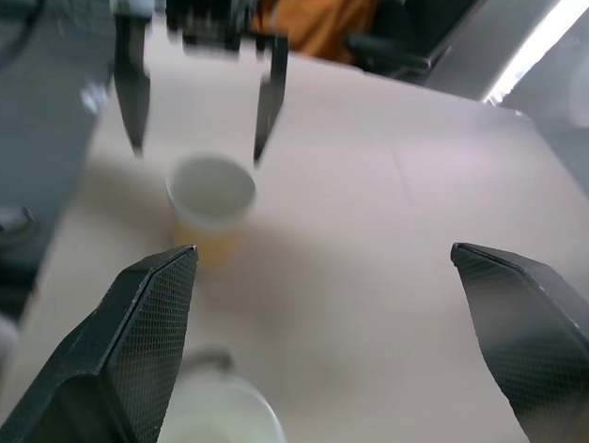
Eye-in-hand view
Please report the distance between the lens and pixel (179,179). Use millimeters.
It's roughly 302 millimeters from the lens.

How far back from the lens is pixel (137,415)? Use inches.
2.5 inches.

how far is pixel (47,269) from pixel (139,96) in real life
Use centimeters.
Roughly 18.2 centimeters in a straight line.

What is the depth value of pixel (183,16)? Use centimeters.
21.7 centimeters from the camera.

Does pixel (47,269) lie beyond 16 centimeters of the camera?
Yes.

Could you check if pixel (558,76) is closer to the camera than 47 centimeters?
No.

